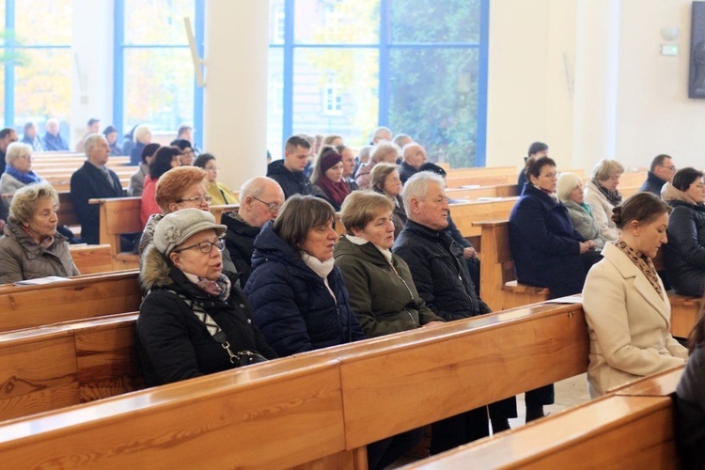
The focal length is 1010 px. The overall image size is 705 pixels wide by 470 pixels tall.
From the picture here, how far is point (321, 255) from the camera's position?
12.6 ft

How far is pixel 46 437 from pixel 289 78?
15.7m

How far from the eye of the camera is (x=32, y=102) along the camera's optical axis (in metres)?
20.4

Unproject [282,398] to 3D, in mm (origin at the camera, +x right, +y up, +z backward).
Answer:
(-170, -396, -2457)

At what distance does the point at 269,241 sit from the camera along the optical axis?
3850 mm

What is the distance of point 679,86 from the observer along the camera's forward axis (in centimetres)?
1428

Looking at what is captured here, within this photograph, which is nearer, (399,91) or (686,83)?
(686,83)

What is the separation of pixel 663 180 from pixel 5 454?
7313mm

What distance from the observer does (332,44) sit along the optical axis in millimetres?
17328

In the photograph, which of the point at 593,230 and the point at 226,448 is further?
the point at 593,230

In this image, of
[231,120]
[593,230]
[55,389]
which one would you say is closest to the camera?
[55,389]

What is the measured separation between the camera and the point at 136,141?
48.5ft

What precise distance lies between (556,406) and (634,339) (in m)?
1.46

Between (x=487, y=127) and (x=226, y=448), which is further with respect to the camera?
(x=487, y=127)

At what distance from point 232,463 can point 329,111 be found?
604 inches

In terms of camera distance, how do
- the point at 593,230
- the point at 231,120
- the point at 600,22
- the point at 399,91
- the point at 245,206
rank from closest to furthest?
the point at 245,206, the point at 593,230, the point at 231,120, the point at 600,22, the point at 399,91

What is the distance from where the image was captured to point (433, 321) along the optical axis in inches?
172

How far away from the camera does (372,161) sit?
27.6ft

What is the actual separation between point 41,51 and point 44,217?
53.8ft

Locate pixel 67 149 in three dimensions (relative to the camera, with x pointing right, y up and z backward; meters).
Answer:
(-5.44, 1.62, -19.33)

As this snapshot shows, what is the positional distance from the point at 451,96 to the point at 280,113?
2.99 metres

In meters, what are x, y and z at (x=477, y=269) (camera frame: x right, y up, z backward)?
(0.86, -0.24, -7.01)

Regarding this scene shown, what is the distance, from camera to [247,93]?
9258 millimetres
